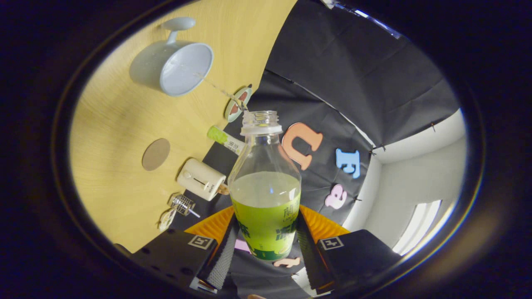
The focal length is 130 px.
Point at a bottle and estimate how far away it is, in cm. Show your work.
Position in the image: (264, 177)
Edge pixels: (228, 185), (300, 185)
Size in pixels = 300 - 228 = 72 px
True size ≈ 6.0 cm
Distance = focal length * true size / size in pixels = 130 * 6.0 / 72 = 10.8 cm
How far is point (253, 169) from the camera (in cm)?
10.2
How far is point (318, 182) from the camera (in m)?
0.933
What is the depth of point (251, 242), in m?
0.114
